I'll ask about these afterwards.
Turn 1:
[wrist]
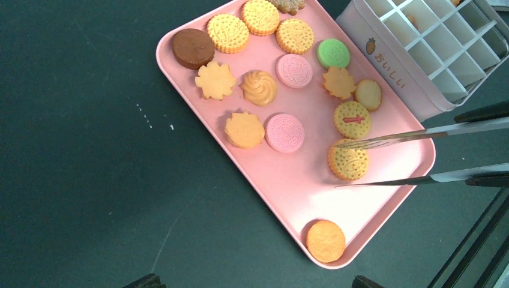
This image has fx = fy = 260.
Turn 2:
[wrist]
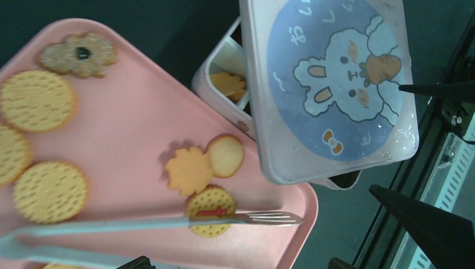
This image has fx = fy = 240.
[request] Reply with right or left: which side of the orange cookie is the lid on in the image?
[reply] Right.
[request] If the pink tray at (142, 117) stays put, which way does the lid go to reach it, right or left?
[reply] Left.
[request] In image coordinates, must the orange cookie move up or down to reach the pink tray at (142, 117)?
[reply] Up.
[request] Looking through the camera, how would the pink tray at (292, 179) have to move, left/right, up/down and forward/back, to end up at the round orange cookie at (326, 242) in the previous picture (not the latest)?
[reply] 1.3 inches right; 2.4 inches down; 0.6 inches back.
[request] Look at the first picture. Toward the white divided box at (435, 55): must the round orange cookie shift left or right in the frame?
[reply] Right.
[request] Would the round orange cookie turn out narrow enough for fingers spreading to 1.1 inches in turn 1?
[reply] No.
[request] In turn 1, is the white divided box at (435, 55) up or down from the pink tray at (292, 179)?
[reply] Up.
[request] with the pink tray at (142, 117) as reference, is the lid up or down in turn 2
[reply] Up.
